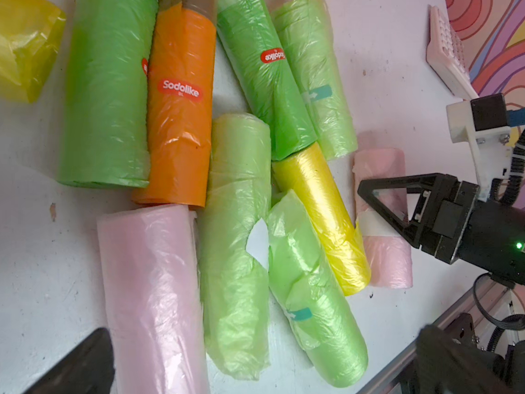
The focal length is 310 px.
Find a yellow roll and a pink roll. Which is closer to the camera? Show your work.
Yellow roll: at (303, 175), depth ≈ 25.1 cm
Pink roll: at (145, 239), depth ≈ 16.3 cm
Depths: 16.3 < 25.1
Closer: pink roll
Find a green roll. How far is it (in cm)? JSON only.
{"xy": [105, 157], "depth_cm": 16.1}
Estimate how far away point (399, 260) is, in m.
0.306
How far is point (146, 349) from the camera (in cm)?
15.8
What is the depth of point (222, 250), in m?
0.192
